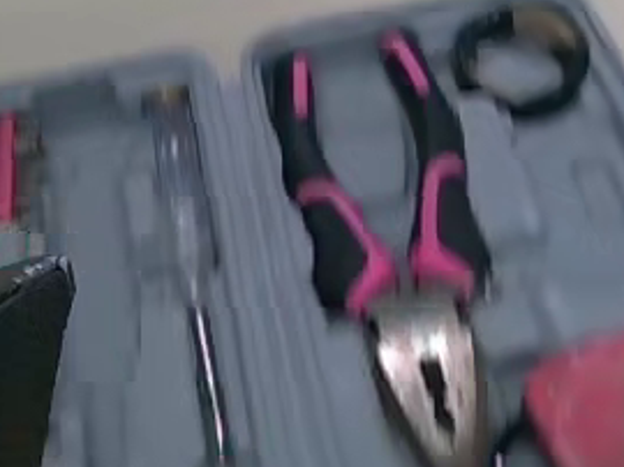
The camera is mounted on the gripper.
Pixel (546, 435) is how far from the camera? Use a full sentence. The camera sees pixel (546, 435) at a depth of 22.4 cm.
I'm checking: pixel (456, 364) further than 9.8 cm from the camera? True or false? true
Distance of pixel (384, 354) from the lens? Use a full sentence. The depth at pixel (384, 354) is 23.9 cm.
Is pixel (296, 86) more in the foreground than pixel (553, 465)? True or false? false
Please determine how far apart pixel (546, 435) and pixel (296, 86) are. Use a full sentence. Measured in 3D, the distance from pixel (546, 435) to pixel (296, 86) is 13.4 cm.
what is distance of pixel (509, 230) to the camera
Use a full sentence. The depth of pixel (509, 230) is 26.3 cm.
